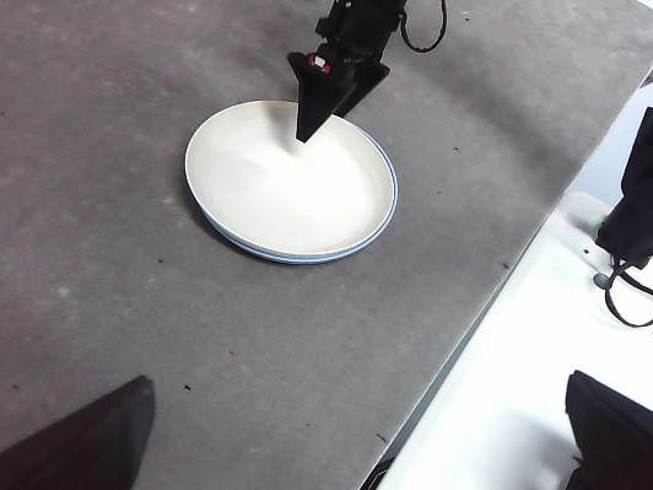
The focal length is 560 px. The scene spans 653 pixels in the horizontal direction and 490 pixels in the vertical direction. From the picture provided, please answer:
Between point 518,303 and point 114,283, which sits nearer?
point 114,283

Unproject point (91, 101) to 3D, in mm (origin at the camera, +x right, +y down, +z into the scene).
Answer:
(-246, -151, 610)

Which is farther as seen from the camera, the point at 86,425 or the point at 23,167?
the point at 23,167

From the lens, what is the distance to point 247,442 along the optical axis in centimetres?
42.8

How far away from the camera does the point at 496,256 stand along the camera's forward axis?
56.0 cm

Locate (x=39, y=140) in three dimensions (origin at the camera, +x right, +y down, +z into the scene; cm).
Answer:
(-28.0, -10.2, 57.1)

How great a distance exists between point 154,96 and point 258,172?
15.8cm

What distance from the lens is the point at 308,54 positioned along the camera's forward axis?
0.532 meters

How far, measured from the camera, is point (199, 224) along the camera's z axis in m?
0.537

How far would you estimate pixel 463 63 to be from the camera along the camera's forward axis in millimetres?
732

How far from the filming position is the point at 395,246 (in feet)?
1.815

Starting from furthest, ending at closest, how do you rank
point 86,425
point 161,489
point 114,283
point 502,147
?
point 502,147 > point 114,283 > point 161,489 > point 86,425

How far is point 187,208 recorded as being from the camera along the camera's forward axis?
0.546 m

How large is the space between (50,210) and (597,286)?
1.737 feet

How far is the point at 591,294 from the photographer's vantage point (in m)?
0.546

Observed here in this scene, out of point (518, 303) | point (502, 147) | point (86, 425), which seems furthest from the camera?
point (502, 147)

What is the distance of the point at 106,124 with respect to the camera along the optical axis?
0.594 m

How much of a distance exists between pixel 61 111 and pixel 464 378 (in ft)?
1.579

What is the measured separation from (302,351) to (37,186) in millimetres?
294

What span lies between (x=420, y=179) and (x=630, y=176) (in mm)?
207

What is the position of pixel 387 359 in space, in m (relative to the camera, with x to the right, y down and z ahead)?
(0.053, 0.100, 0.481)

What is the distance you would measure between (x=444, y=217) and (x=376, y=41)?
189 mm

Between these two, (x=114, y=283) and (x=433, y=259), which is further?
(x=433, y=259)
